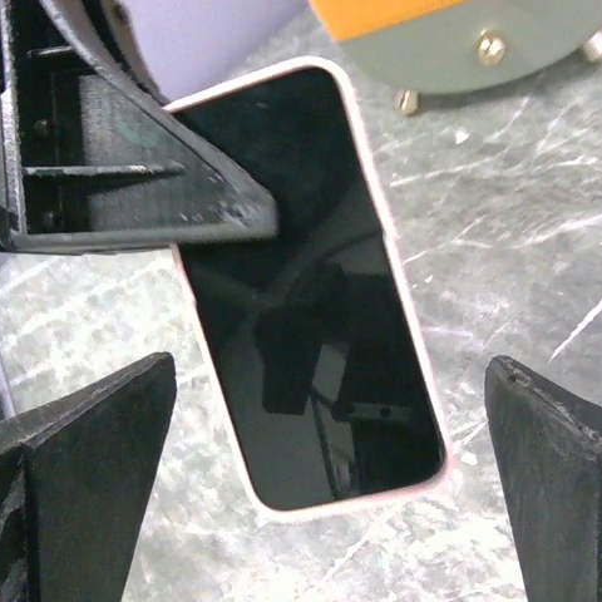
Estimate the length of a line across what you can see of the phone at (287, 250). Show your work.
Physical size ≈ 15.0 cm
Endpoints: (238, 77), (360, 507)
Size in pixels = √((360 − 238)² + (507 − 77)²) = 447 px
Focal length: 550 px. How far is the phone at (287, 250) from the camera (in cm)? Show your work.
Depth = focal length × physical size / size in pixels = 550 × 15.0 / 447 = 18.5 cm
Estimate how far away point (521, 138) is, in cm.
41.8
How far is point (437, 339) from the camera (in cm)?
35.7
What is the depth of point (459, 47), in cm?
40.2
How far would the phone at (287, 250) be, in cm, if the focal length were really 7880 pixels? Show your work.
Depth = focal length × physical size / size in pixels = 7880 × 15.0 / 447 = 264.4 cm
